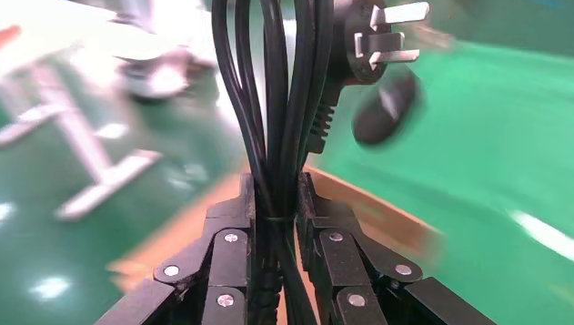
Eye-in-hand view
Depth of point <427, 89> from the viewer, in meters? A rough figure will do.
Close to 0.67 meters.
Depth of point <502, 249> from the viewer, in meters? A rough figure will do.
Close to 0.46 meters.
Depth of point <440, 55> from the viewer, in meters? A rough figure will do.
Close to 0.74 meters.
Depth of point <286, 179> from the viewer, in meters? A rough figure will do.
Close to 0.15 meters.
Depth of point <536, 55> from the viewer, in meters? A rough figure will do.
Close to 0.70 meters.
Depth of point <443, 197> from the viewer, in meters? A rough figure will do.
Close to 0.52 meters.
